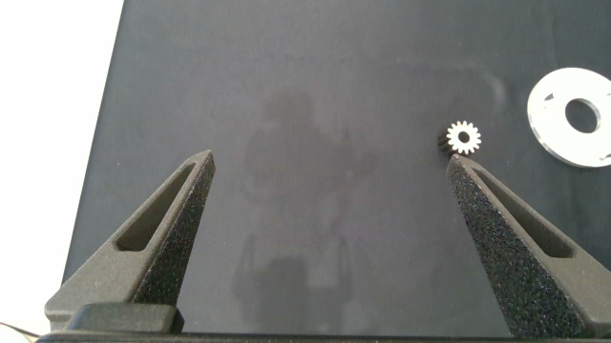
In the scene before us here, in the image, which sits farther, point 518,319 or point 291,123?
point 291,123

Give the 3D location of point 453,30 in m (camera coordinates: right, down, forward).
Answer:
(0.211, -0.201, 0.437)

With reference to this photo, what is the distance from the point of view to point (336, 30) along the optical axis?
42.6 centimetres

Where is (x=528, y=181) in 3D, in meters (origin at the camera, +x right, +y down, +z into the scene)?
(0.284, 0.013, 0.390)

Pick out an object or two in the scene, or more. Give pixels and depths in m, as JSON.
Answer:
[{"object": "disc", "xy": [548, 100], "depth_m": 0.410}]

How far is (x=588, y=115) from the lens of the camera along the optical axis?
415mm

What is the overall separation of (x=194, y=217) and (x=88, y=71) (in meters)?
0.40

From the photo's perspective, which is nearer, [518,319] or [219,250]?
[518,319]

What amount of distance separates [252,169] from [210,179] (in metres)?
0.26

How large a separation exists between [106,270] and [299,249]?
0.30 meters

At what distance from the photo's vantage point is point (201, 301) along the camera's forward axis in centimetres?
34.0

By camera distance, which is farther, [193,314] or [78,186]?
[78,186]

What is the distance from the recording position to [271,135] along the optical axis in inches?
15.22

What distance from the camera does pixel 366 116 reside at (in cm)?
39.9

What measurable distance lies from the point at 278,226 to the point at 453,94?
289 mm

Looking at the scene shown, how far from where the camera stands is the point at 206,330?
1.091ft

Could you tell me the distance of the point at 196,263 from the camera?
348 mm

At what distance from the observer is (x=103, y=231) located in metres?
0.35
